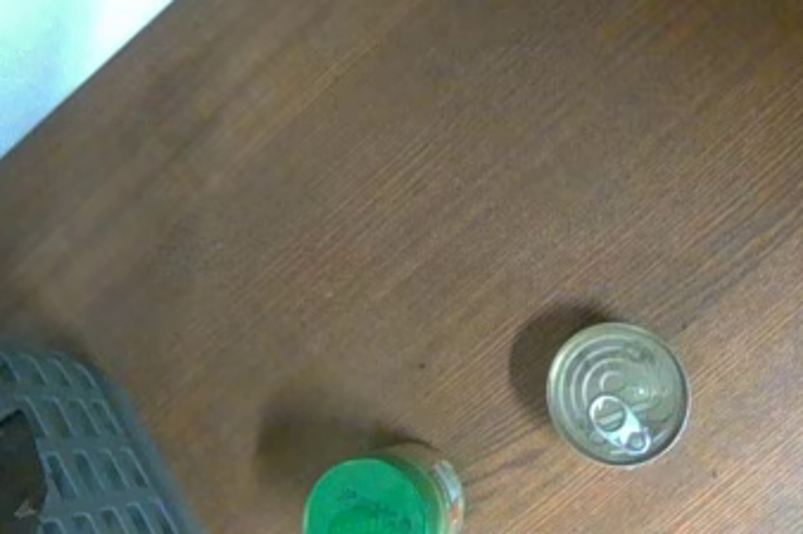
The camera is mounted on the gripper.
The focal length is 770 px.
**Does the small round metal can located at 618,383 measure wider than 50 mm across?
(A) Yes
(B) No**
(A) Yes

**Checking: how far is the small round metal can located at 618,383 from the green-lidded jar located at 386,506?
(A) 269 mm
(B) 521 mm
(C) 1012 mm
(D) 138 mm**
(D) 138 mm

